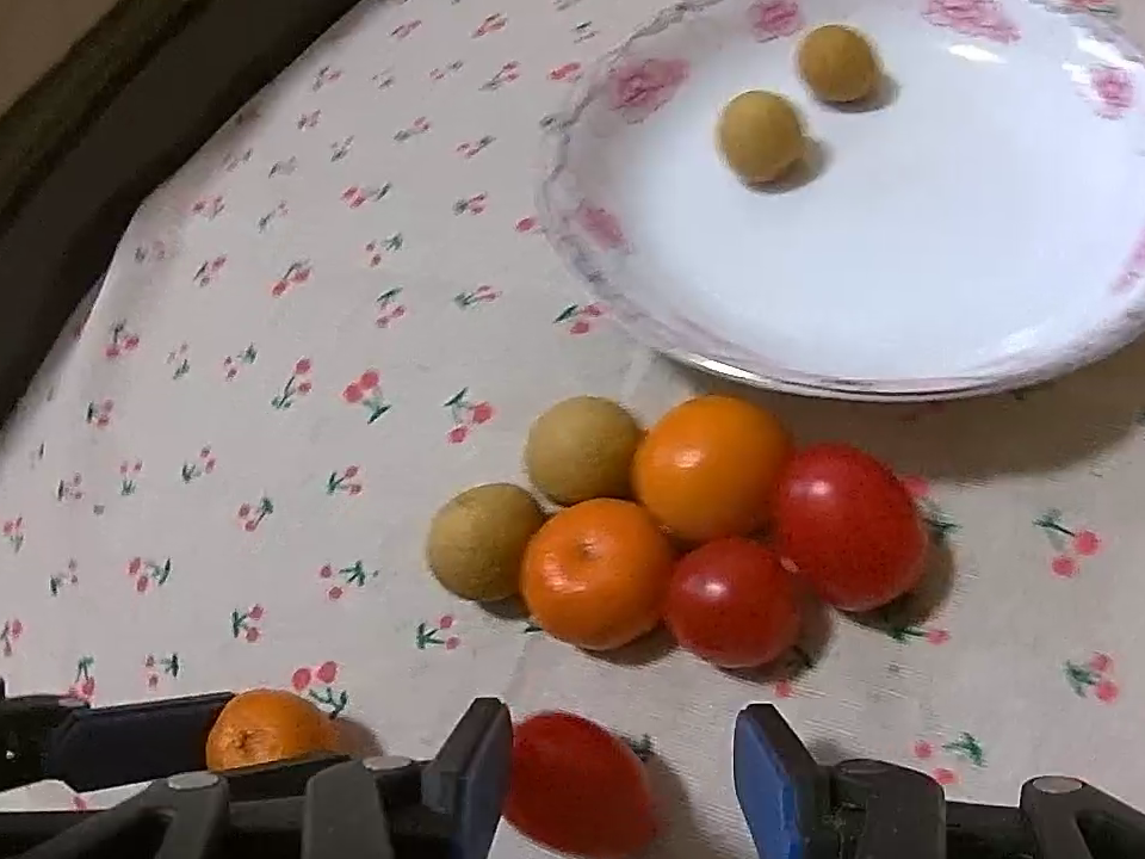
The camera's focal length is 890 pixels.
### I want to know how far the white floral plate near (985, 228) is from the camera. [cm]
22.8 centimetres

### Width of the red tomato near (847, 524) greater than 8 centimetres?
No

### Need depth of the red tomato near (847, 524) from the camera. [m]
0.180 metres

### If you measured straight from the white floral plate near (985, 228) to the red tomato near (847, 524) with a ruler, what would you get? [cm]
11.2 centimetres

